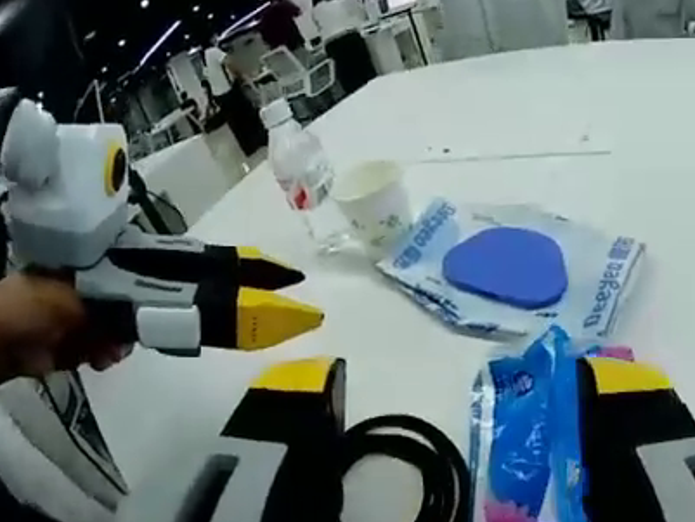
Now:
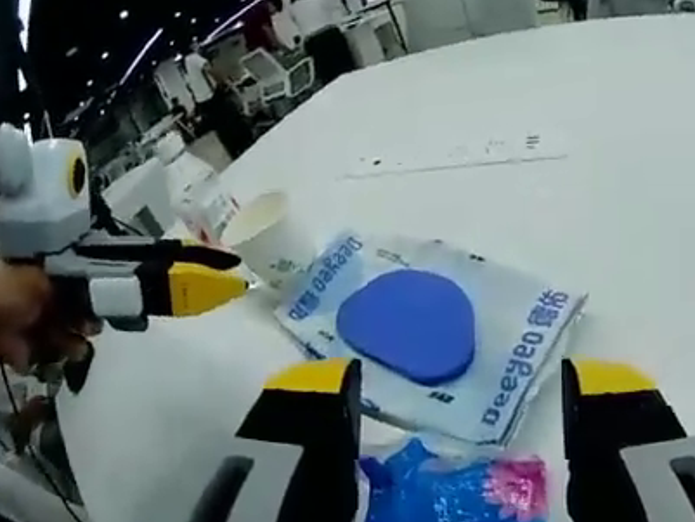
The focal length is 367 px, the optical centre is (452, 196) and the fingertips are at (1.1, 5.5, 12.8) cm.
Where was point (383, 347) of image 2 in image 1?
[491, 284]
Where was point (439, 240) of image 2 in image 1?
[526, 206]
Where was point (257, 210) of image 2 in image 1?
[366, 175]
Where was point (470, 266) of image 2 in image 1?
[556, 224]
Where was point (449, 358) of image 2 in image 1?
[549, 287]
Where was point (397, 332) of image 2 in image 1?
[502, 271]
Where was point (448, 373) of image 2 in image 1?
[549, 298]
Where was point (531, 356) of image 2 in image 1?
[616, 277]
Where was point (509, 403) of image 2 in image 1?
[606, 308]
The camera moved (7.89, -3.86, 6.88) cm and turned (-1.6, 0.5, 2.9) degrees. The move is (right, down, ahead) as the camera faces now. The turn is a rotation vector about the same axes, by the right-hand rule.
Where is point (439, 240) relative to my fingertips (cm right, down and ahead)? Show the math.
Same point in image 1: (526, 206)
Lens distortion: small
Without the rotation = (526, 206) rotated by (1.6, -0.5, -2.9) degrees = (523, 192)
Disparity in x = 523 - 439 = 84 px
Pixels from centre = 523 - 452 = 71 px
Depth = (focal length × move right - pixels from centre × move ahead) / disparity = (367 × 7.89 - 71 × 6.88) / 84 = (2895.63 - 488.48) / 84 = 2407.15 / 84 = 28.7 cm
Right of the camera = (x - centre x) × depth / focal length = (439 - 452) × 28.7 / 367 = -1.0 cm
Down from the camera = (y - centre y) × depth / focal length = (240 - 196) × 28.7 / 367 = 3.4 cm
From the fingertips = (right, down, depth) - fingertips = (-1.0, 3.4, 28.7) - (1.1, 5.5, 12.8) = (-2.1, -2.1, 15.9) cm
Between the fingers? no
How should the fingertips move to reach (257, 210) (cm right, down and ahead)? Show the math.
Same point in image 1: (366, 175)
Lens distortion: too large to triangulate
Estimated depth ≈ 28.6 cm
Right of the camera ≈ -17.0 cm
Down from the camera ≈ 1.2 cm
From the fingertips = (right, down, depth) - fingertips = (-17.0, 1.2, 28.6) - (1.1, 5.5, 12.8) = (-18.1, -4.3, 15.8) cm
Between the fingers? no
